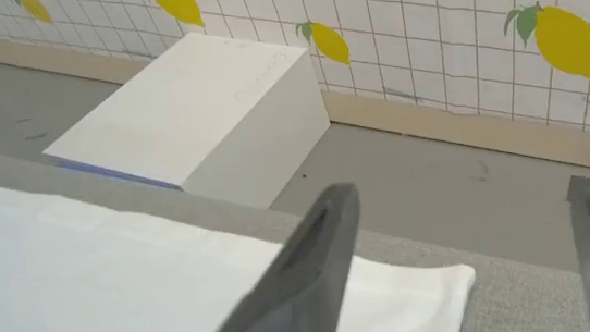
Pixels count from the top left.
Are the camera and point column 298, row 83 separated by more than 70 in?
No.
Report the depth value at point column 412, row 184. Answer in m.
0.717 m.
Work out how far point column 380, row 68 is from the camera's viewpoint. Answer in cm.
72.2 cm.
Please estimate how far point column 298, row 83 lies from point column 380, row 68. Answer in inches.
4.6 in.
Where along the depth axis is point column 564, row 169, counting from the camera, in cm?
65.6 cm.
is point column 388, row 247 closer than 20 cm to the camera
No.
